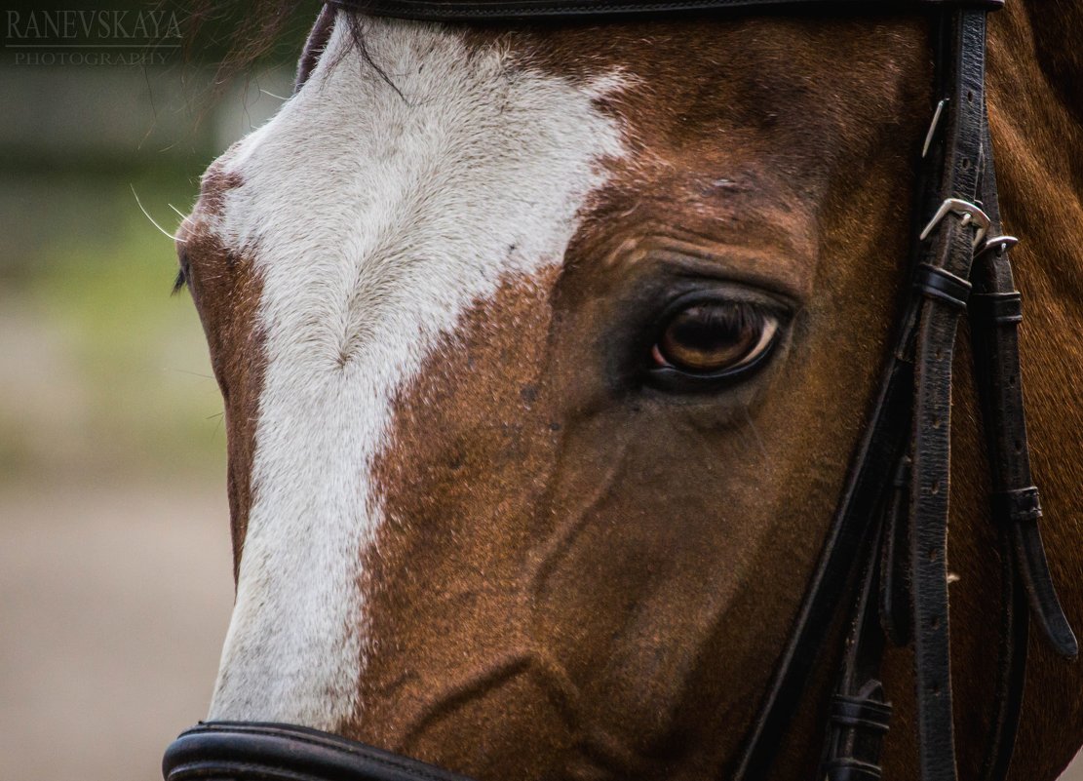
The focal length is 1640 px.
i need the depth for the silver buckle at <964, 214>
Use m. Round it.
0.56 metres
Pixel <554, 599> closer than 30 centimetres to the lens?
nope
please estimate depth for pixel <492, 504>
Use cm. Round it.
53 centimetres
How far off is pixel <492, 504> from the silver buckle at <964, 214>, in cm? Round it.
19 centimetres
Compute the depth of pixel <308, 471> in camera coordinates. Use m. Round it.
0.54 metres
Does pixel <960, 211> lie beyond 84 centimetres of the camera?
nope
